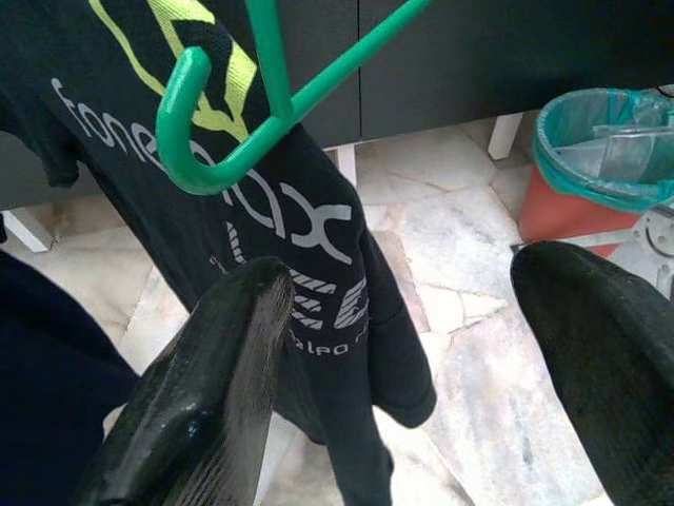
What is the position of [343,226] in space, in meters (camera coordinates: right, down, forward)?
(0.001, -0.008, 0.132)

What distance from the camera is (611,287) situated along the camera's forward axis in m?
0.07

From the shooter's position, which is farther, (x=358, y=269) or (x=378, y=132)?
(x=378, y=132)

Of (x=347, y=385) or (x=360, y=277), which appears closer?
(x=360, y=277)

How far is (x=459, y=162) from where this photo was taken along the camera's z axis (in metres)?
1.00

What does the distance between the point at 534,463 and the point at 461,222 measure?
46.5cm

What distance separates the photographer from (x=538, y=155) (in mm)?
700

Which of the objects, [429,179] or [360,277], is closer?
[360,277]

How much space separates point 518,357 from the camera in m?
0.73

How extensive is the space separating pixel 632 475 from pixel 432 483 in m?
0.66

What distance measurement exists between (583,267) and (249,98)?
82 millimetres

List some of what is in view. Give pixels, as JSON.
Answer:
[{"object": "green hanger", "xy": [244, 158]}]

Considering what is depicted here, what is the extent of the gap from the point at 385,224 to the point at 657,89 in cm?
57.6

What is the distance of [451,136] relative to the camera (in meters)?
1.05

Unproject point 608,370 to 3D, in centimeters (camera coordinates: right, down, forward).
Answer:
(4.3, 1.9, 6.8)

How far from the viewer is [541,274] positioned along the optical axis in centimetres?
8.8

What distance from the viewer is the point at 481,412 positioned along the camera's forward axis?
0.68 meters

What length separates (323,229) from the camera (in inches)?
5.25
